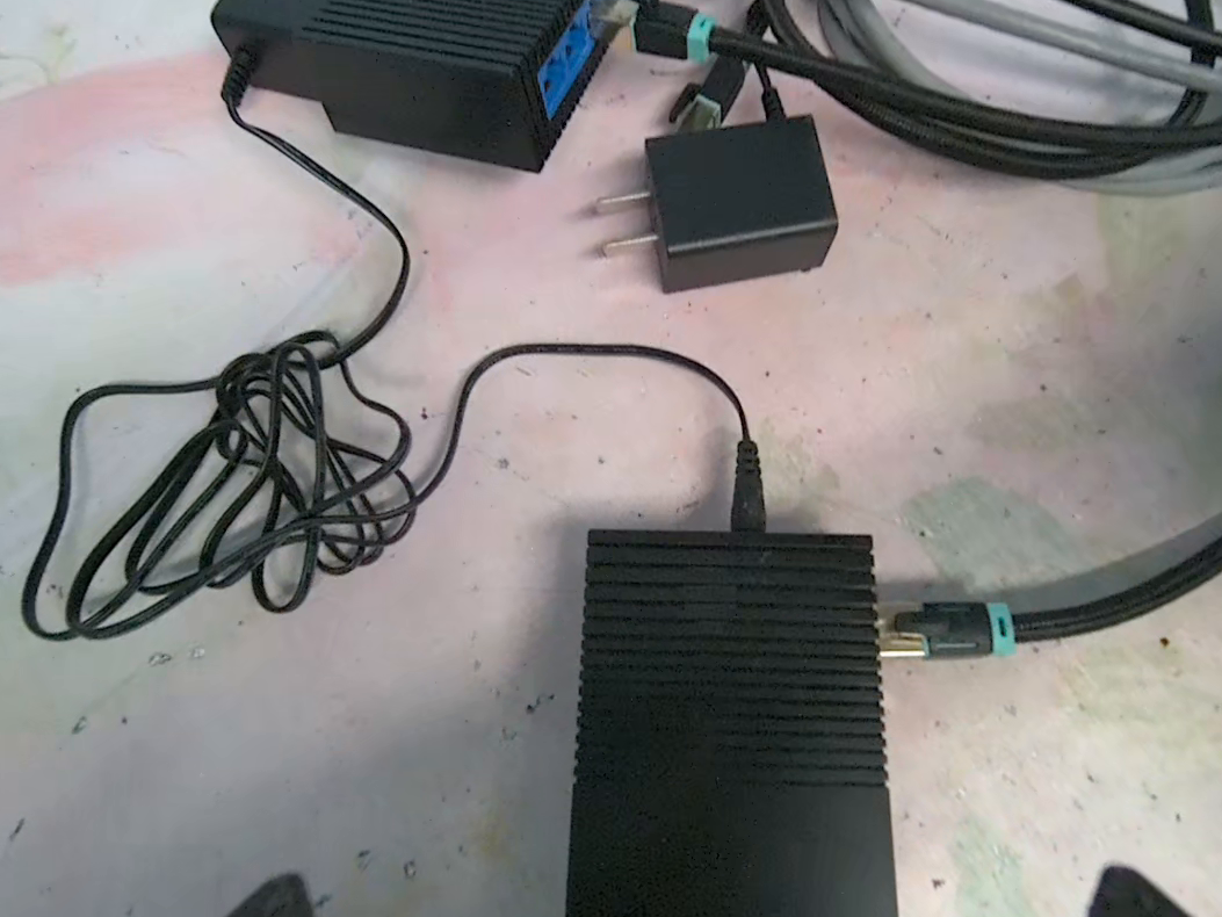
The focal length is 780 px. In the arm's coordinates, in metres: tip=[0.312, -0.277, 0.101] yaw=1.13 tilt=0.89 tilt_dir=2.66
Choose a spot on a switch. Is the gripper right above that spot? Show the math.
Switch: pixel (731, 779)
Spot straight below the gripper: (671, 879)
Error right in the picture ~ 0.012 m
Error up in the picture ~ 0.018 m
Picture right, in the arm's axes = (cos(yaw), sin(yaw)) = (cos(1.13), sin(1.13)) = (0.427, 0.904)
Picture up, in the arm's axes = (-sin(yaw), cos(yaw)) = (-0.904, 0.427)
Move = error right * picture right + error up * picture up = 0.012 * (0.427, 0.904) + 0.018 * (-0.904, 0.427) = (-0.011, 0.019) m
New position = tip + move = (0.312, -0.277) + (-0.011, 0.019) = (0.301, -0.258) m
Length of the move = sqrt((-0.011)**2 + 0.019**2) = 0.022 m
Lined up (within 0.02 m)? 0.022 >= 0.02, so no
